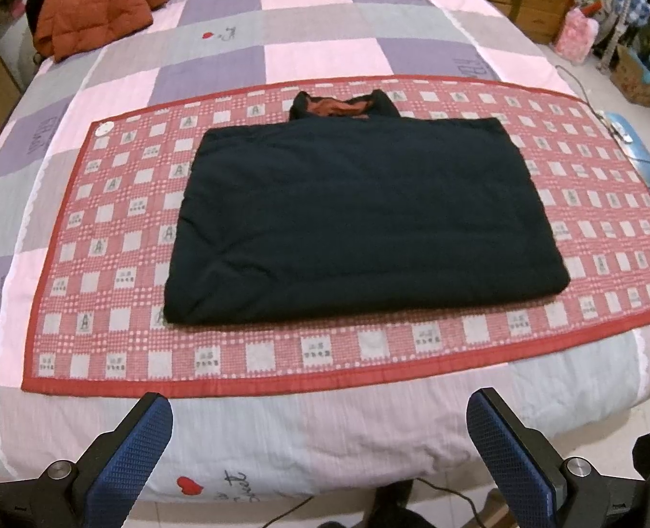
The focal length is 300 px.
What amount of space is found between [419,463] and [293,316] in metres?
0.259

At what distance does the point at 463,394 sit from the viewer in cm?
34.4

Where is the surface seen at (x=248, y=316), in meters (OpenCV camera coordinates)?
(-0.099, 0.067, 0.387)

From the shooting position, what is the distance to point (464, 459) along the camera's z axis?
31.7cm

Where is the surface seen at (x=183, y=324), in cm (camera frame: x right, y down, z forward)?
(-19.6, 8.2, 38.9)

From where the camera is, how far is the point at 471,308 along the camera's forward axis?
392mm

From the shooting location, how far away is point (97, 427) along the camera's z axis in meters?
0.324

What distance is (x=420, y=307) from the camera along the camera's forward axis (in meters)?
0.389

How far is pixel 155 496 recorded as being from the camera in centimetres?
29.4

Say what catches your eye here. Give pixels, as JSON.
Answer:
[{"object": "orange puffer jacket", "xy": [91, 10]}, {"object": "dark navy padded jacket", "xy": [361, 221]}, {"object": "red checked mat", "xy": [82, 270]}]

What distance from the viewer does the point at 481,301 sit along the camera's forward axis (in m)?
0.386

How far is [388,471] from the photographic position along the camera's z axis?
32.3cm
